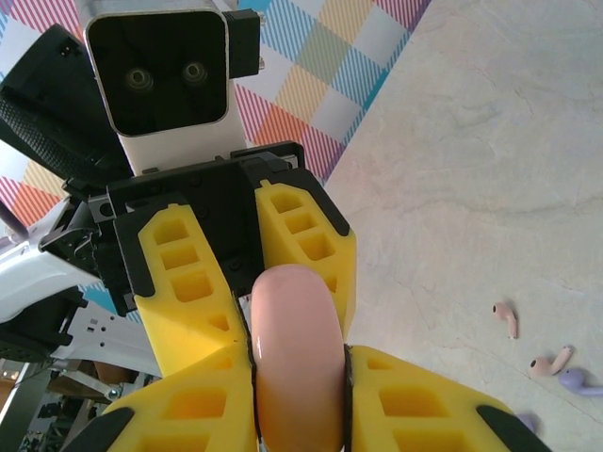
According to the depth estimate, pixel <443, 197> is 463 millimeters from the camera.
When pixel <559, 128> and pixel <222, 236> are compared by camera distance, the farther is pixel <559, 128>.
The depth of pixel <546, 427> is 278 millimeters.
